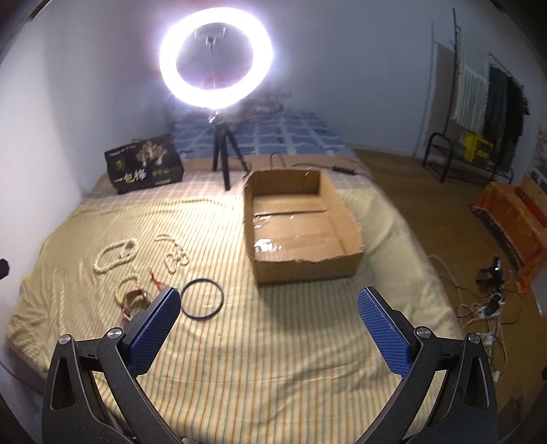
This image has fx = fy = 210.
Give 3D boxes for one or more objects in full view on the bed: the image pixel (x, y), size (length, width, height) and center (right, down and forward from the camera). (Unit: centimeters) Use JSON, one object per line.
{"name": "brown cardboard box", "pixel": [297, 227], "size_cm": [26.6, 18.4, 6.4], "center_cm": [4.0, -1.2, 38.3]}

